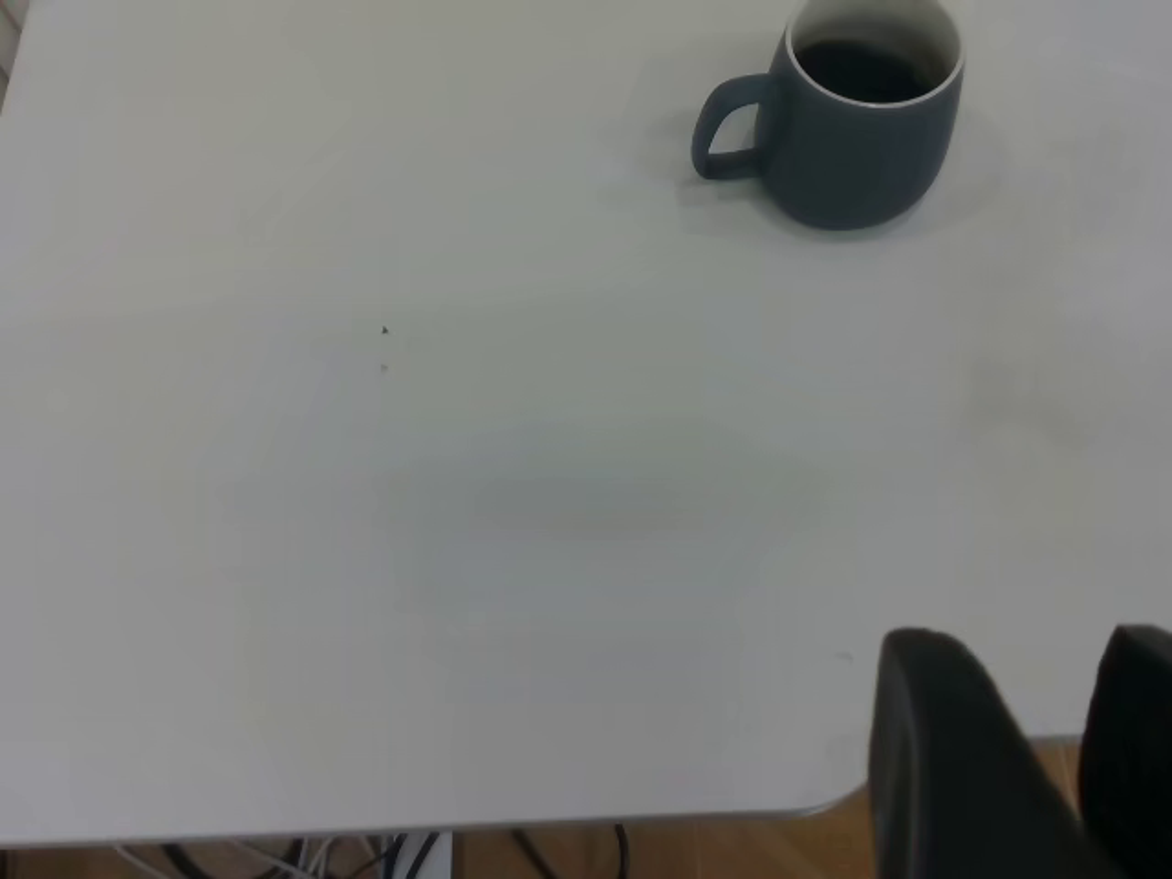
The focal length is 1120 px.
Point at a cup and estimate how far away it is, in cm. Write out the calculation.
Location: (824, 156)
Edges: (772, 67), (947, 147)
Apparent span = √((947 - 772)² + (147 - 67)²) = 192 px
True span ≈ 9.6 cm
Depth = focal length · true span / apparent span = 1120 · 9.6 / 192 = 56.0 cm
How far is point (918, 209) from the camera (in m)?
0.576
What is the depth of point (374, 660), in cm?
47.7
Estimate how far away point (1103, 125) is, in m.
0.597
